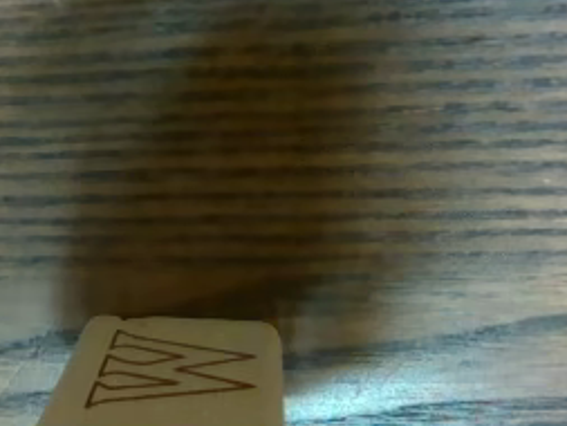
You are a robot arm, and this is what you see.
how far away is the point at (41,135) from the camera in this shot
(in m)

0.100 m

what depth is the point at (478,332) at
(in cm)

11.1 cm

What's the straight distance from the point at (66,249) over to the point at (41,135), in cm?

1.8 cm

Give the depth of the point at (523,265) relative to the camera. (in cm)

10.8 cm

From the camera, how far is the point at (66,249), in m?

0.105 m

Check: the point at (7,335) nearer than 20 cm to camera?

yes

